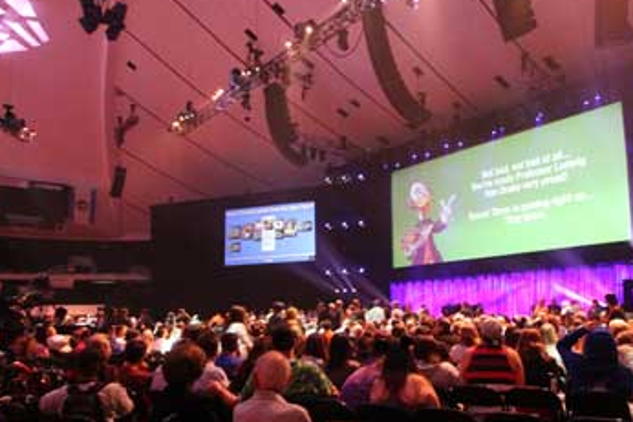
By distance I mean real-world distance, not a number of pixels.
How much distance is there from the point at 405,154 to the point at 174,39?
678 centimetres

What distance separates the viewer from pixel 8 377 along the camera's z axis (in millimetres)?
6467

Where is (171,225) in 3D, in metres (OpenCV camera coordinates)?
(-5.32, 0.62, 20.98)

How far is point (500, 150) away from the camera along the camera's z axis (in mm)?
11910

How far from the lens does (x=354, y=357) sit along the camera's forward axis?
5815 mm

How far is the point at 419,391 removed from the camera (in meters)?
3.08

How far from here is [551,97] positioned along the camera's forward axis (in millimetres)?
11929

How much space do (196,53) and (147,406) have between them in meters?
11.8

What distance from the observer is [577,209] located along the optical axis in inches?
394

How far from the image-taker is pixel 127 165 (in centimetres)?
2001

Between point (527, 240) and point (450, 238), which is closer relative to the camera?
point (527, 240)

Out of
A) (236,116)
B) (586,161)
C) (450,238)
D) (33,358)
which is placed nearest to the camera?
(33,358)

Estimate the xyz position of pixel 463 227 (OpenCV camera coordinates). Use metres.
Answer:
(3.60, 0.40, 12.51)

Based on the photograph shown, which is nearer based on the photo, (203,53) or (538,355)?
(538,355)

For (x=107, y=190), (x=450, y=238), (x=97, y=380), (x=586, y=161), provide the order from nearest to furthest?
(x=97, y=380)
(x=586, y=161)
(x=450, y=238)
(x=107, y=190)

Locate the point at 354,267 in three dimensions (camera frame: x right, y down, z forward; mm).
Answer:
(1280, 1859, 17101)

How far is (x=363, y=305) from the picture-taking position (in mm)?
16180

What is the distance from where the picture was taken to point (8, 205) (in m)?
19.9

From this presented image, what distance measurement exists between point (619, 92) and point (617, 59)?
92cm

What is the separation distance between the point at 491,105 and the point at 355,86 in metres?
3.48

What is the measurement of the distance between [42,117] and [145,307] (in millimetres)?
8457

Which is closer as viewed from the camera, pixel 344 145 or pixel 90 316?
pixel 344 145

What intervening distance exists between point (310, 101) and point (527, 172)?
20.9ft
